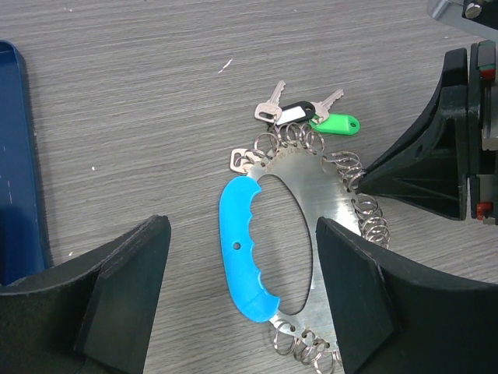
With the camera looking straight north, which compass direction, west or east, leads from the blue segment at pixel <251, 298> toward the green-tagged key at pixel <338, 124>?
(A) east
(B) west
A

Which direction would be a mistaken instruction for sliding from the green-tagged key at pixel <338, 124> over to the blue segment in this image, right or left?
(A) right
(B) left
A

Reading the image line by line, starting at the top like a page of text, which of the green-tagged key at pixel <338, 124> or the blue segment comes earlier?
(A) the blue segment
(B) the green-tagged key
B

